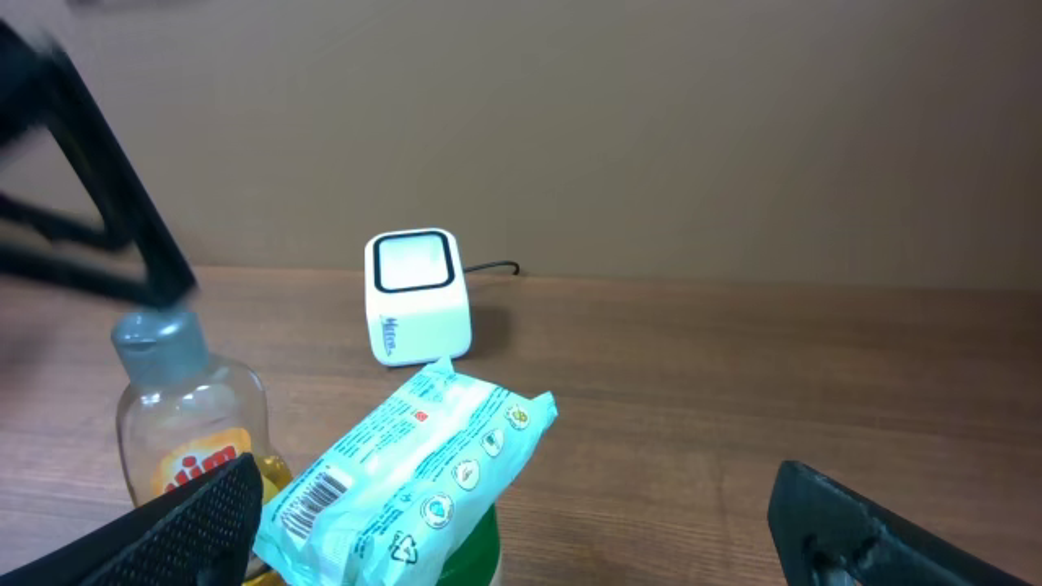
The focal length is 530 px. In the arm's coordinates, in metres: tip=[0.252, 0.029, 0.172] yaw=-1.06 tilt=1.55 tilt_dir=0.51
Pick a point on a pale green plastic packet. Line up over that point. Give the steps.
Pale green plastic packet: pixel (367, 523)
Where the gripper would land: below the image
Offset right in the image ~ -0.053 m
Offset up in the image ~ 0.058 m
Image right, in the arm's axes = (cos(yaw), sin(yaw)) = (cos(-1.06), sin(-1.06)) = (0.489, -0.872)
Image up, in the arm's axes = (-sin(yaw), cos(yaw)) = (0.872, 0.489)
Move = offset right * image right + offset up * image up = -0.053 * (0.489, -0.872) + 0.058 * (0.872, 0.489) = (0.025, 0.075) m
Target = tip + move = (0.252, 0.029) + (0.025, 0.075) = (0.277, 0.104) m
Distance to move = sqrt(0.025**2 + 0.075**2) = 0.079 m
Lined up before the move (within 0.02 m)? 0.079 >= 0.02, so no
